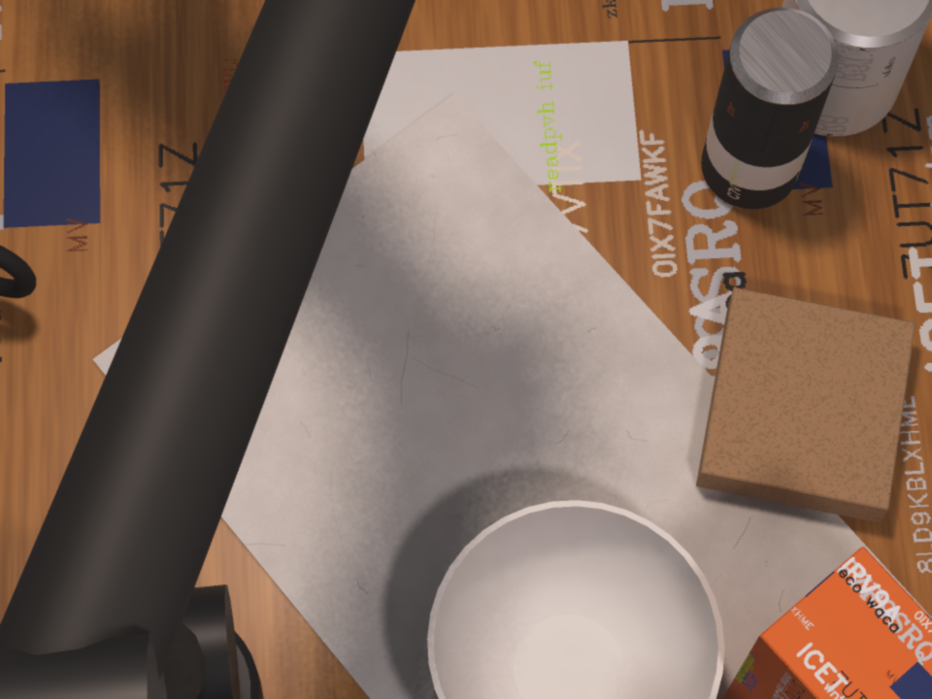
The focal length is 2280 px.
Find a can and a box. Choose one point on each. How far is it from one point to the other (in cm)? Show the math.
Can: pixel (768, 107), depth: about 110.9 cm
Box: pixel (807, 405), depth: about 115.9 cm
Offset across the image: about 14.9 cm
Depth offset = 115.9 - 110.9 = 5.0 cm
Straight-line distance = sqrt(offset across the image^2 + depth offset^2) = sqrt(14.9^2 + 5.0^2) = 15.7 cm
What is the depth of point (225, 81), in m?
1.25
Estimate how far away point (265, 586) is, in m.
1.15
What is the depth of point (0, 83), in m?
1.25
